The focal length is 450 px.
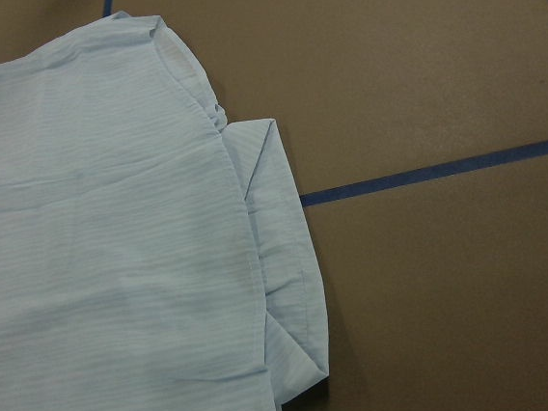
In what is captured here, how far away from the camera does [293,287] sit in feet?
0.968

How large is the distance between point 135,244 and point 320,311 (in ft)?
0.503

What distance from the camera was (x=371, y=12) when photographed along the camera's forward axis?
1.256 feet

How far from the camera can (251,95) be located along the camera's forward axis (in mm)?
383

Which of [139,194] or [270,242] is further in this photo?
[139,194]

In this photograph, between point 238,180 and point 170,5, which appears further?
point 170,5

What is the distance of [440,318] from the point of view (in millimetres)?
264

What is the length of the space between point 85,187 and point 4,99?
0.179 metres

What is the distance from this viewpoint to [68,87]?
45.3cm

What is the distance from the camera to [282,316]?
0.952 ft

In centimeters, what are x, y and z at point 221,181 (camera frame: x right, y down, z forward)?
(-4.0, -1.8, 34.4)

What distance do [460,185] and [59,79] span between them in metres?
0.398

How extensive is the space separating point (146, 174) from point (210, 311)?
0.445ft

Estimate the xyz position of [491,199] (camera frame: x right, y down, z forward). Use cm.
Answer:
(14.1, -0.4, 28.6)

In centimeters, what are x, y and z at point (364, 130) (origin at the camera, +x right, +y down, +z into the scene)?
(6.8, -5.6, 33.5)

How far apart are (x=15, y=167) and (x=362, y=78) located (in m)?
0.324

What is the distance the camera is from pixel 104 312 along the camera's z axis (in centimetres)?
32.5

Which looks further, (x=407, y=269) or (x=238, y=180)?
(x=238, y=180)

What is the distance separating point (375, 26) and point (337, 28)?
33mm

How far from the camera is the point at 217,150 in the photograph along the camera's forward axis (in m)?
0.359

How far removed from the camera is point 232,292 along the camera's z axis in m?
0.305

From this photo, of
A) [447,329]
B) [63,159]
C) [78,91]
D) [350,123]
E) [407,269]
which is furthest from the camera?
[78,91]

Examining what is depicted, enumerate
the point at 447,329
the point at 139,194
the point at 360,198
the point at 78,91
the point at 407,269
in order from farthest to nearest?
the point at 78,91 → the point at 139,194 → the point at 360,198 → the point at 407,269 → the point at 447,329
